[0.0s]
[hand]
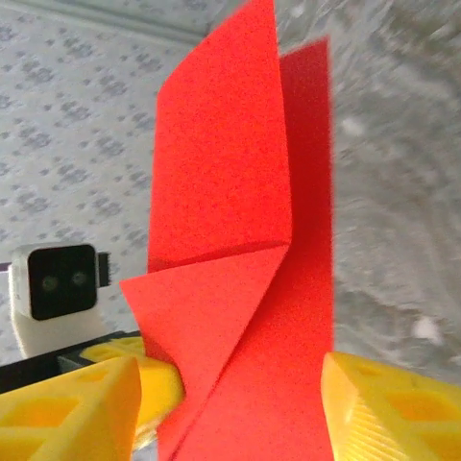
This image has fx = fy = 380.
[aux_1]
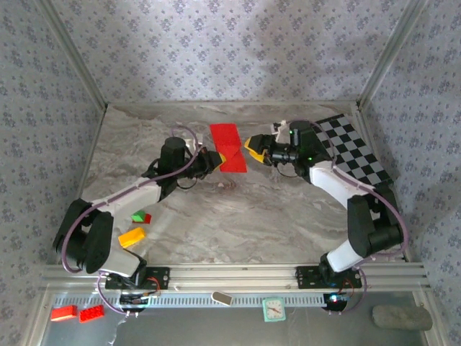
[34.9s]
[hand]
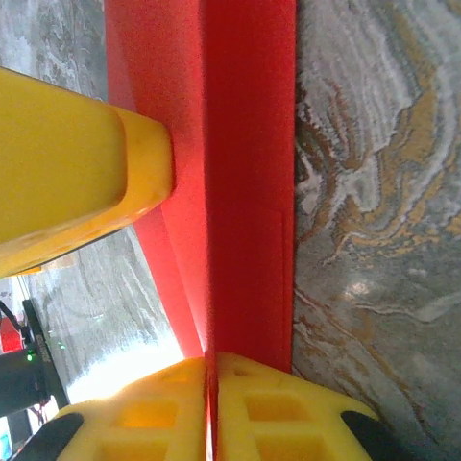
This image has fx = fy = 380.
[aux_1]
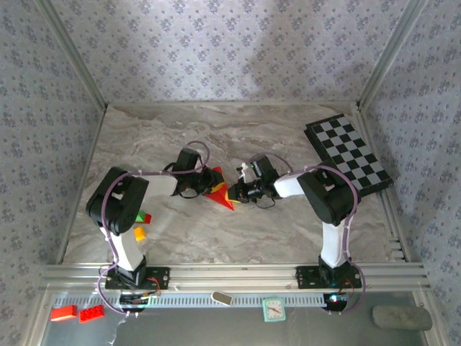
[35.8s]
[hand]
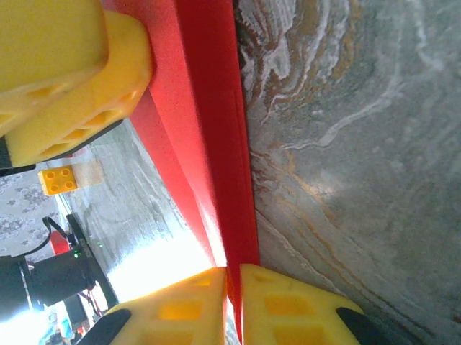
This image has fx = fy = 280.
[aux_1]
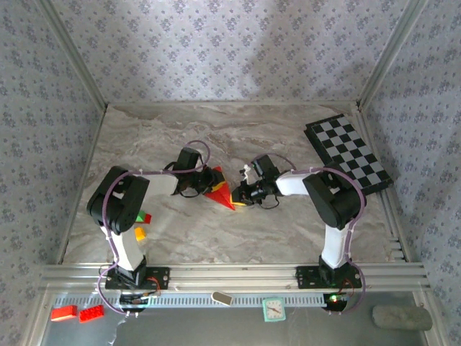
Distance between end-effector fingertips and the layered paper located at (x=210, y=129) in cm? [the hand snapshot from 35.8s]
5.2
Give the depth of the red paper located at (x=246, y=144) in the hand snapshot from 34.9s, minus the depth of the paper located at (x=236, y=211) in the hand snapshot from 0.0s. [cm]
-6.6
